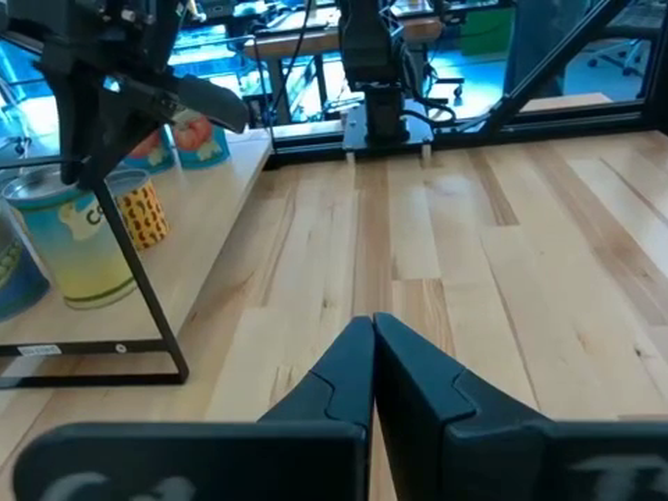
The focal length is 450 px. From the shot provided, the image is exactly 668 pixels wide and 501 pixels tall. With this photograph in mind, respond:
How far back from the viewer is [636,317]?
33.9cm

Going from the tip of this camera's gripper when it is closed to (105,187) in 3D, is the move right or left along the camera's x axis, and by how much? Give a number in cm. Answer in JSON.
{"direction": "left", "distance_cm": 13.9}

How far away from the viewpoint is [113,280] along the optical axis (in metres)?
0.36

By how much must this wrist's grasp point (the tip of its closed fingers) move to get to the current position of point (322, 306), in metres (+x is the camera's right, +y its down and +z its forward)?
(-0.019, 0.029, 0.284)

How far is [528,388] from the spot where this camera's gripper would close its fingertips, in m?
0.23

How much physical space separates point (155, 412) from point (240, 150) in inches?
15.53

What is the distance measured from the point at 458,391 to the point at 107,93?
0.31 meters

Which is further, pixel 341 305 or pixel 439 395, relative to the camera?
pixel 341 305

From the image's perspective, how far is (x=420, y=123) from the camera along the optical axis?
676 mm

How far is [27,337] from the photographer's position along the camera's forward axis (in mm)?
335

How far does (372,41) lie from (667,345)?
45.4 centimetres

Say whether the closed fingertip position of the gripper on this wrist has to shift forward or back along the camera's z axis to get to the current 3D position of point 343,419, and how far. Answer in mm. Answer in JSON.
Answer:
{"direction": "back", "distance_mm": 51}

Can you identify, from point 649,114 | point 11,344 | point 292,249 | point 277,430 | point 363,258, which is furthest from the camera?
point 649,114

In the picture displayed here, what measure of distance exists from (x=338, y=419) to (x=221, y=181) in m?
0.51

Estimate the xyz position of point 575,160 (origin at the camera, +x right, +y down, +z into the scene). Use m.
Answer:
(0.305, -0.113, 0.572)

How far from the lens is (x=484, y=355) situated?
1.072 feet

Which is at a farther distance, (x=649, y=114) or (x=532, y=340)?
(x=649, y=114)

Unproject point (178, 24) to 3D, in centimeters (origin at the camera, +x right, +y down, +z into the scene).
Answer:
(-10.4, -15.1, 30.0)

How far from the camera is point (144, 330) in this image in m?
0.32

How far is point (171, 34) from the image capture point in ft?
0.97

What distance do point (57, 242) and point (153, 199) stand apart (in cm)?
11.8

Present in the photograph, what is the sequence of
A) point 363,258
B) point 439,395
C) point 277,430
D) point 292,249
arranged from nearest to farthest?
point 277,430, point 439,395, point 363,258, point 292,249

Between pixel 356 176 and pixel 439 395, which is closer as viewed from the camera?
pixel 439 395

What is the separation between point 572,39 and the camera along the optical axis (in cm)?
56.7

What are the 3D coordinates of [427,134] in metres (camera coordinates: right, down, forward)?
(0.134, -0.165, 0.646)

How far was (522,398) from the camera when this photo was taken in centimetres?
29.3

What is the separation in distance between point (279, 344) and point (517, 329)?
0.18m
